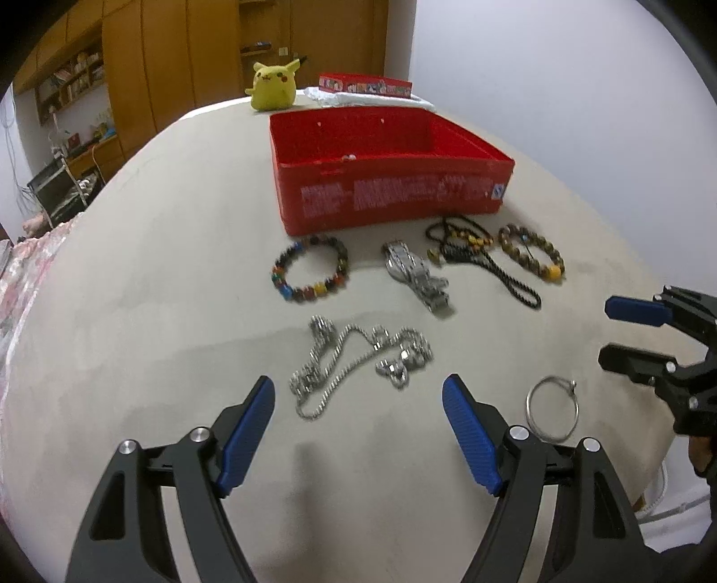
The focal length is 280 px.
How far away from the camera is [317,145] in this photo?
0.367 meters

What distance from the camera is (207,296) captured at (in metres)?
0.187

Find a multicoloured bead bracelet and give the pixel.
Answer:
(308, 269)

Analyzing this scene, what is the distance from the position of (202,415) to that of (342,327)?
104mm

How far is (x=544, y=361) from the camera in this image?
16.3 centimetres

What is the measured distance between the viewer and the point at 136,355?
0.149 metres

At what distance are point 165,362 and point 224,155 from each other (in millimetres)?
375

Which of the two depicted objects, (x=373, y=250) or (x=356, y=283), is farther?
(x=373, y=250)

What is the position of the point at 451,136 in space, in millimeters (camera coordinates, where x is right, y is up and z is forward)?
(135, 247, 332)

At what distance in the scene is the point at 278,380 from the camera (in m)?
0.150

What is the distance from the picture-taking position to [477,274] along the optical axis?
213 mm

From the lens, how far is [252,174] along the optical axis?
31.7 centimetres

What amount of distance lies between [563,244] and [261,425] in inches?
13.84

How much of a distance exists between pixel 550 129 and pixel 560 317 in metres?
1.197

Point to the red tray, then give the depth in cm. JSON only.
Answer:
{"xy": [389, 197], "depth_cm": 23.1}

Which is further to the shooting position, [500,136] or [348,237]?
[500,136]

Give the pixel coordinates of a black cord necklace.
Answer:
(475, 256)

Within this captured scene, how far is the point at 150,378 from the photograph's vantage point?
0.461ft

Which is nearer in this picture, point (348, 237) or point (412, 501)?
point (412, 501)

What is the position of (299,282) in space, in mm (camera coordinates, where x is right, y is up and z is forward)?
(-44, 16, 199)

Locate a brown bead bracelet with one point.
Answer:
(533,253)

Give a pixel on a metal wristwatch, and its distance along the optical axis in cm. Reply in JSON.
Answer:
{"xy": [417, 273], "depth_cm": 19.5}

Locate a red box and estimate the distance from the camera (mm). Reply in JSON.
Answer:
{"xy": [365, 84], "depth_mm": 621}
